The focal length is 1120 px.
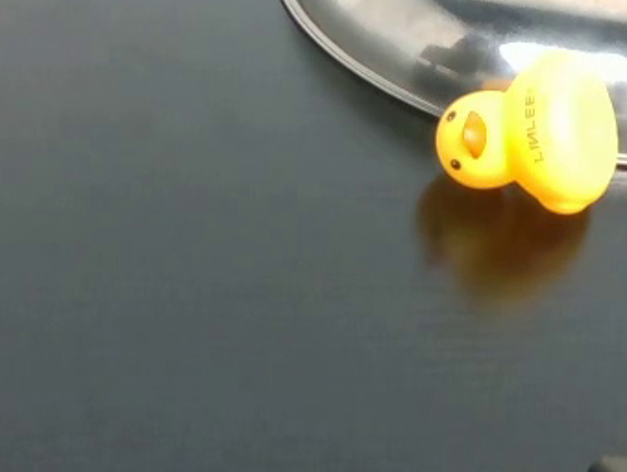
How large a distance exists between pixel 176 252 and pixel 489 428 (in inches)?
3.71

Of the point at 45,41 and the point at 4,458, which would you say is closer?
the point at 4,458

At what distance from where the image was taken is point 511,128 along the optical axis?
323 mm

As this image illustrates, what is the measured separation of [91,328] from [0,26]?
0.464 feet

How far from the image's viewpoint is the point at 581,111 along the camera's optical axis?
0.321 m

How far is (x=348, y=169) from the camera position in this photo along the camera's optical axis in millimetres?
345

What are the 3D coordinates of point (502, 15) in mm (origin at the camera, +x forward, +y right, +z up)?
(378, 61, 72)

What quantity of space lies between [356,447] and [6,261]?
103 mm

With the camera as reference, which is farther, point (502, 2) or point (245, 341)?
point (502, 2)

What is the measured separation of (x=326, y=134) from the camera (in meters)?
0.357

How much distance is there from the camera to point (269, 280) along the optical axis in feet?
0.985

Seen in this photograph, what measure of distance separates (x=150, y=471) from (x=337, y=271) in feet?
0.284

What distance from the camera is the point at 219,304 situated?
29.0 cm

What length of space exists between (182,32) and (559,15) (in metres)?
0.125

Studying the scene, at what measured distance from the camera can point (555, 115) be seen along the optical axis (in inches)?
12.49

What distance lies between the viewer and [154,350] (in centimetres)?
27.4

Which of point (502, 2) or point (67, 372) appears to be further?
point (502, 2)

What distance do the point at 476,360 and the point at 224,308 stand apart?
0.066 metres

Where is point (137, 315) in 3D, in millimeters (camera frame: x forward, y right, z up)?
(282, -45, -20)

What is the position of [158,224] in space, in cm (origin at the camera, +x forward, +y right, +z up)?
(31.0, -4.3, 0.3)

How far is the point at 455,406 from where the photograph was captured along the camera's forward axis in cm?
27.8
